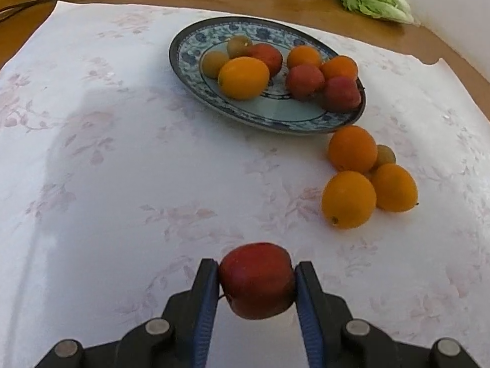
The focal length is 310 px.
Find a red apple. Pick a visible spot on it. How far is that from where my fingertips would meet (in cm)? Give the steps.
Where the fingertips would meet: pixel (253, 271), depth ≈ 13.1 cm
Red apple: pixel (256, 273), depth ≈ 10.9 cm
Ahead = object depth − fingertip depth = 10.9 − 13.1 = -2.2 cm
Right of the fingertips ≈ 0.1 cm
Down from the fingertips ≈ -0.5 cm
Total distance = √(ahead² + right² + down²) = √((-2.2)² + 0.1² + (-0.5)²) = 2.3 cm
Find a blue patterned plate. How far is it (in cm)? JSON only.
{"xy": [278, 113], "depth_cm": 23.2}
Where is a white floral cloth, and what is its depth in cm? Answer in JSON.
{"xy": [84, 192], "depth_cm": 16.0}
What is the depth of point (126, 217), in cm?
15.9
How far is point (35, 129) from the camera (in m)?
0.173
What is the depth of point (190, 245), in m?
0.160
